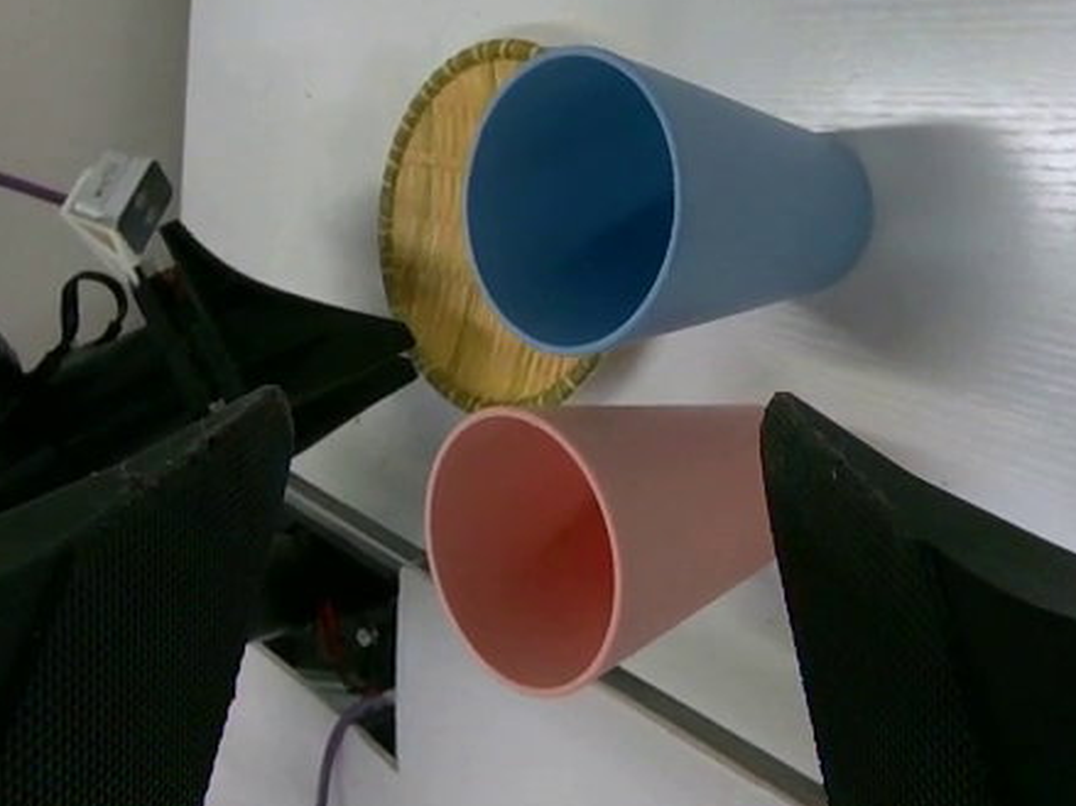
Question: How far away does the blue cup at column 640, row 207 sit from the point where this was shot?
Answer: 33.4 cm

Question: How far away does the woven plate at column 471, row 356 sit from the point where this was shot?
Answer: 47.8 cm

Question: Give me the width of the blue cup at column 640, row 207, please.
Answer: 7.5 cm

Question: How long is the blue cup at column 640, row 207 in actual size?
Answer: 12.5 cm

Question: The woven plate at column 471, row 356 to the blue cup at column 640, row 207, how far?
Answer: 17.2 cm

